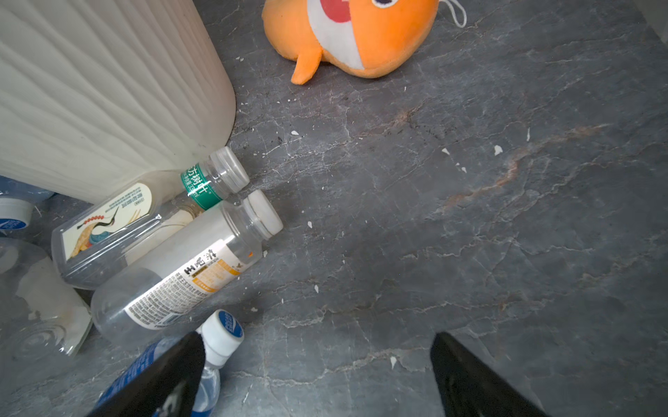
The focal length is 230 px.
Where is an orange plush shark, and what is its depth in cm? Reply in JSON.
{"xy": [365, 35], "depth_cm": 20.8}
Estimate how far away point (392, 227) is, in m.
0.218
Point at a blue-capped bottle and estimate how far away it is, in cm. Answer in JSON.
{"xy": [221, 330], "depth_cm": 16.5}
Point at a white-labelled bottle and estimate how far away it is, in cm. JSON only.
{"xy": [156, 290], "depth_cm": 17.2}
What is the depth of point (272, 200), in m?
0.245
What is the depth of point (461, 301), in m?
0.190
